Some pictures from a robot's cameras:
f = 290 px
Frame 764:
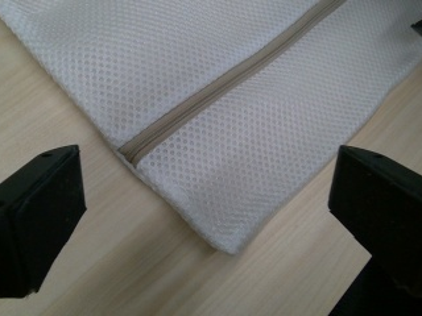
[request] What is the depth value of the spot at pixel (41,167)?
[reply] 7.7 cm.
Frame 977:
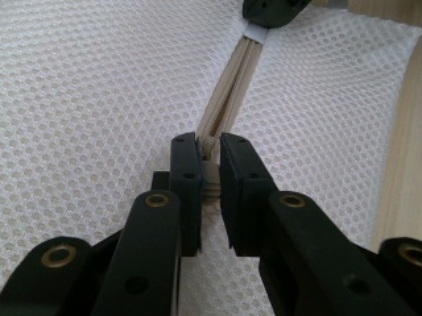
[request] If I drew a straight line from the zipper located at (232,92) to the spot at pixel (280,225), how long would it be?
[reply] 8.8 cm.
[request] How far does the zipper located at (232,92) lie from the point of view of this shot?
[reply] 14.1 cm.
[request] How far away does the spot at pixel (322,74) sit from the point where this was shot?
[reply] 15.5 cm.
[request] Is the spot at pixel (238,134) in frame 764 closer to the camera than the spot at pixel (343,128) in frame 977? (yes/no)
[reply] No.
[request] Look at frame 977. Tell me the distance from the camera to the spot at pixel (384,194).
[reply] 14.3 cm.
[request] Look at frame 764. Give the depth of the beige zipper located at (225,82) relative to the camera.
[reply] 19.3 cm.
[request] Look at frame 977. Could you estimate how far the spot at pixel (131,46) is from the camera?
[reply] 13.5 cm.
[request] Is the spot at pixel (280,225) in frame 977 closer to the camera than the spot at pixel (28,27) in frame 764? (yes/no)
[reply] Yes.
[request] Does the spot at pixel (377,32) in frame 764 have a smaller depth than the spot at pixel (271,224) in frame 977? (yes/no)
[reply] No.
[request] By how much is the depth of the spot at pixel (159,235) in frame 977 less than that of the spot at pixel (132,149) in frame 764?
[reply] 10.5 cm.
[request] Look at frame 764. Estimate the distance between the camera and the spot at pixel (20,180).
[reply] 7.1 cm.
